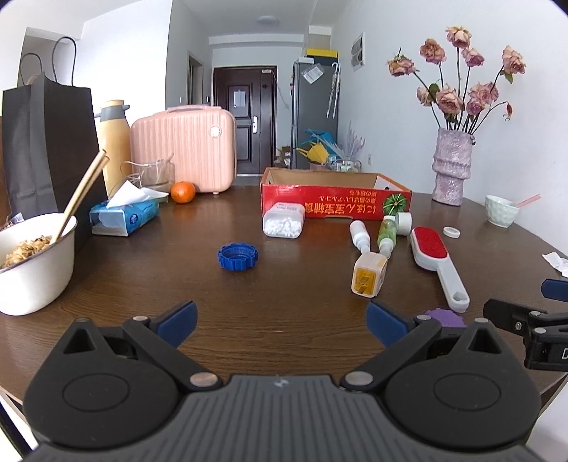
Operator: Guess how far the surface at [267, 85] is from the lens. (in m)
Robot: 4.26 m
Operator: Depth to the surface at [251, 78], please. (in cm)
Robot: 419 cm
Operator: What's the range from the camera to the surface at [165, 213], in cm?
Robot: 57 cm
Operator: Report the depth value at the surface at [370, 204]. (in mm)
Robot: 533 mm
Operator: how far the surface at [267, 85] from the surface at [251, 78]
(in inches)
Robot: 13 in
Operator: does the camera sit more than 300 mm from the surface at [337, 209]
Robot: yep
